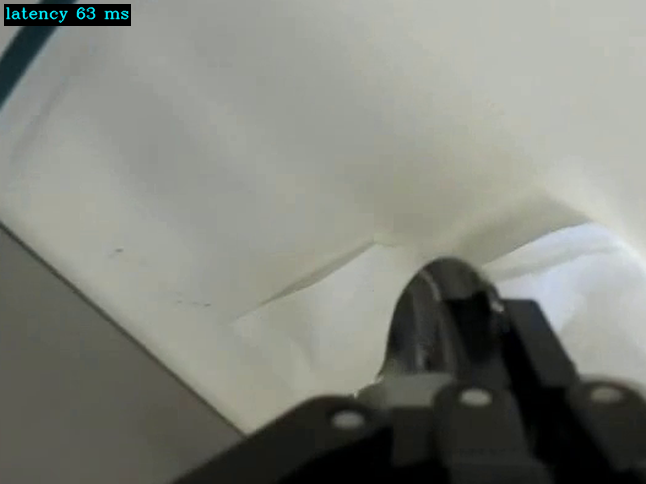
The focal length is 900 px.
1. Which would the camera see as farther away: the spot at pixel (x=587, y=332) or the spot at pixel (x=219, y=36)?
the spot at pixel (x=587, y=332)
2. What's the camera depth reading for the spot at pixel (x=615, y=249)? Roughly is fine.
368 mm
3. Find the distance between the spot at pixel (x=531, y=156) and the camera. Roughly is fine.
348 mm
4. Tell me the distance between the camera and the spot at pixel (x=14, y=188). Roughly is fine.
384 mm
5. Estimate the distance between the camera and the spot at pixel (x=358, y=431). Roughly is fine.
116 mm
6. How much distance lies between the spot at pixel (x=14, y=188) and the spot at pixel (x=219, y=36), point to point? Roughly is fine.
121 mm
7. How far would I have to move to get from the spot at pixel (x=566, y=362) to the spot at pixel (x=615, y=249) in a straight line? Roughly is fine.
242 mm
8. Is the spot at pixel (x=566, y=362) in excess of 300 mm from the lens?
nope
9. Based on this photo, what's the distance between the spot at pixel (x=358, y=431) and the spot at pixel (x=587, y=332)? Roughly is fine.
301 mm
